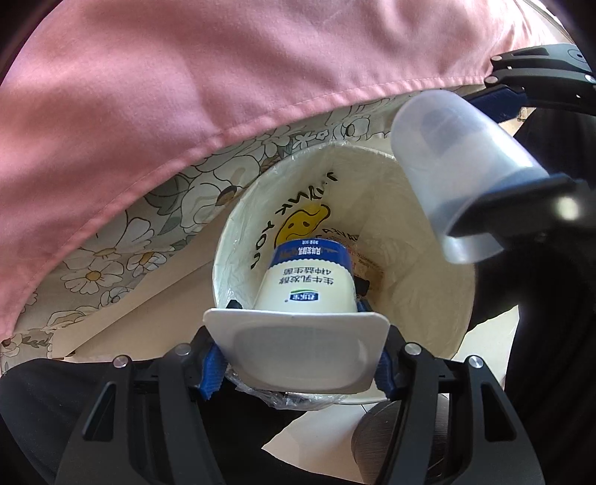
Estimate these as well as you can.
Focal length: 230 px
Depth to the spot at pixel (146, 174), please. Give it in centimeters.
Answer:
7.7 cm.
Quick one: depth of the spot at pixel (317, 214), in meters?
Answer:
0.340 m.
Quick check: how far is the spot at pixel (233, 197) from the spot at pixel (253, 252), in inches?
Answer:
3.5 in.
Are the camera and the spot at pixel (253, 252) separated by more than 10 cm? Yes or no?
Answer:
Yes.
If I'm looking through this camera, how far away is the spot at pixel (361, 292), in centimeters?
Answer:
43.7 cm.
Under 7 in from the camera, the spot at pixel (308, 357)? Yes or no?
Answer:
Yes.
